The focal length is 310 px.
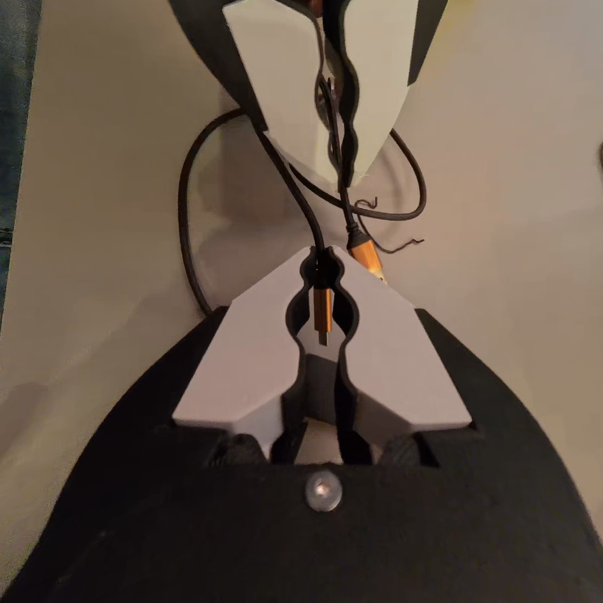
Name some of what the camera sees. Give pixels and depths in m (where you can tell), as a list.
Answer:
- small orange plug (322, 310): 0.145 m
- grey table (124, 189): 0.172 m
- thin black thread (407, 244)

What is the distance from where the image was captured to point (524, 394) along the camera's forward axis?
0.191 metres

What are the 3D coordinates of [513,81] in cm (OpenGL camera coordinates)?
(17.6, 18.3, -22.9)

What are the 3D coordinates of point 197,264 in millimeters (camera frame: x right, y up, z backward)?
(-57, 21, -173)

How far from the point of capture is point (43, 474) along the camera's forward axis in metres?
0.151

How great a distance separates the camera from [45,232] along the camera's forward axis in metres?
0.164

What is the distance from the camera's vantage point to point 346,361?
0.078m

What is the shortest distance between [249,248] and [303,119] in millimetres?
80

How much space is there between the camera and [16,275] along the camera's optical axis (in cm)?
15.9

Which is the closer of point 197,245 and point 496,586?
point 496,586

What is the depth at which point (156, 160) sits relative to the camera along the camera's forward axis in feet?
0.581

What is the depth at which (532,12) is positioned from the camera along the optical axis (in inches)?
9.63

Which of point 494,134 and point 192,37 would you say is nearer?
point 192,37

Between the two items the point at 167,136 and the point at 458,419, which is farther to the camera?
the point at 167,136

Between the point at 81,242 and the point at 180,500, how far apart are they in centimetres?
16.1

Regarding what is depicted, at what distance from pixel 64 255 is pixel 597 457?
33.7cm

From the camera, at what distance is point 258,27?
91 mm

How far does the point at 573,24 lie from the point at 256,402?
42.7cm
